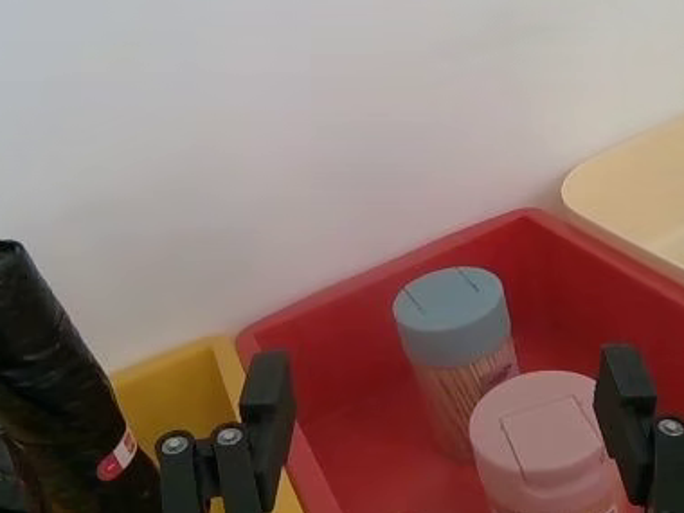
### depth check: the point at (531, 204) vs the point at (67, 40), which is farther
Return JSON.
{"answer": "point at (531, 204)"}

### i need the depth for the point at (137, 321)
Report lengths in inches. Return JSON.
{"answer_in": 15.0}

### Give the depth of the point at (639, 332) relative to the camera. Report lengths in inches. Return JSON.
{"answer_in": 13.4}

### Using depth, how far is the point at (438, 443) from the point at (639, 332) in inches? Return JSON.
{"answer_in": 4.7}

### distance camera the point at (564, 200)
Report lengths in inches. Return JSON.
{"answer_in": 16.1}

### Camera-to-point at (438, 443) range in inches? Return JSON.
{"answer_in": 14.2}

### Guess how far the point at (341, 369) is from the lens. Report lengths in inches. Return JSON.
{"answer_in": 15.9}

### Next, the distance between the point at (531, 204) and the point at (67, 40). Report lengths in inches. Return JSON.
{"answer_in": 10.4}

